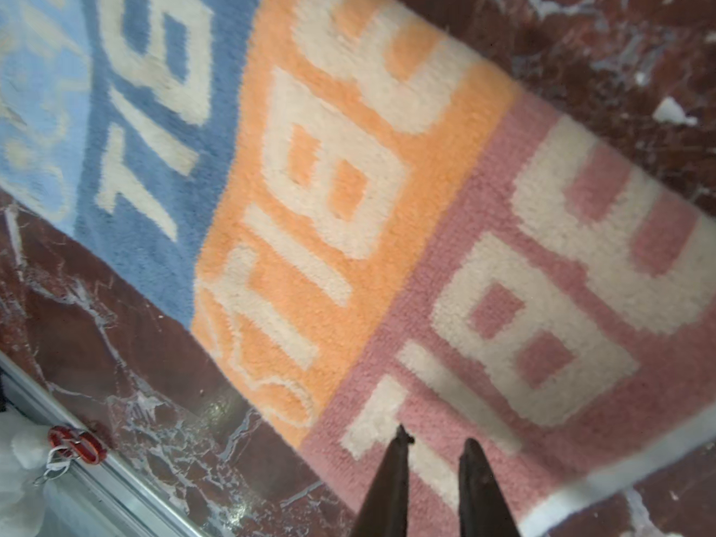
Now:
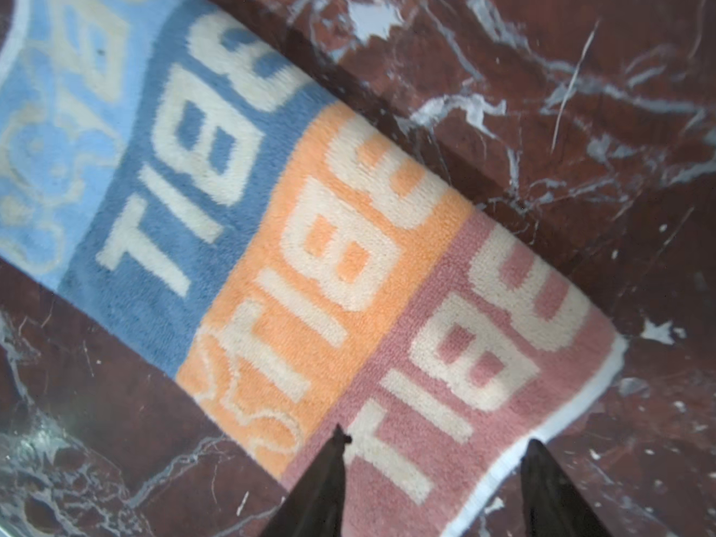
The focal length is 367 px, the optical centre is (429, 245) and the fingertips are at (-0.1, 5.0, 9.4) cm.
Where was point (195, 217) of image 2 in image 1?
[164, 144]
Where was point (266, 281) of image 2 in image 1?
[254, 222]
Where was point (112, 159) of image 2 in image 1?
[84, 81]
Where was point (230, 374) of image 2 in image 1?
[231, 333]
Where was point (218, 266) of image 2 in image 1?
[200, 204]
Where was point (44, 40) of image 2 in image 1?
out of view
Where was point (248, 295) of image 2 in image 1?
[238, 240]
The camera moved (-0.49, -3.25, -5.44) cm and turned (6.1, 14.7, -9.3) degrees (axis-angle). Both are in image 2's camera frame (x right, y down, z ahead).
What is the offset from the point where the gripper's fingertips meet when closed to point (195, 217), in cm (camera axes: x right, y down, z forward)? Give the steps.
Same point in image 1: (164, 144)
Lens distortion: small
Corrected for the turn = (164, 144) rotated by (-6.1, -14.7, 9.3) degrees = (22, 106)
Parallax in x = 22 - 195 = -173 px
Pixels from centre = 22 - 429 = -407 px
Depth = (focal length · move right - pixels from centre · move ahead) / parallax = (367 · (-0.49) - (-407) · (-5.44)) / (-173) = (-179.83 - 2214.08) / (-173) = -2393.91 / (-173) = 13.8 cm
Right of the camera = (x - centre x) · depth / focal length = (195 - 429) · 13.8 / 367 = -8.8 cm
Down from the camera = (y - centre y) · depth / focal length = (217 - 245) · 13.8 / 367 = -1.1 cm
From the fingertips = (right, down, depth) - fingertips = (-8.8, -1.1, 13.8) - (-0.1, 5.0, 9.4) = (-8.7, -6.1, 4.4) cm
Between the fingers? no
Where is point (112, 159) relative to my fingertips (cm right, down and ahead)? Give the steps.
Same point in image 1: (84, 81)
Lens distortion: small
Corrected for the turn = (84, 81) rotated by (-6.1, -14.7, 9.3) degrees = (-79, 4)
Parallax in x = -79 - 112 = -191 px
Pixels from centre = -79 - 429 = -508 px
Depth = (focal length · move right - pixels from centre · move ahead) / parallax = (367 · (-0.49) - (-508) · (-5.44)) / (-191) = (-179.83 - 2763.52) / (-191) = -2943.35 / (-191) = 15.4 cm
Right of the camera ≈ -13.3 cm
Down from the camera ≈ -3.4 cm
From the fingertips = (right, down, depth) - fingertips = (-13.3, -3.4, 15.4) - (-0.1, 5.0, 9.4) = (-13.2, -8.4, 6.0) cm
Between the fingers? no
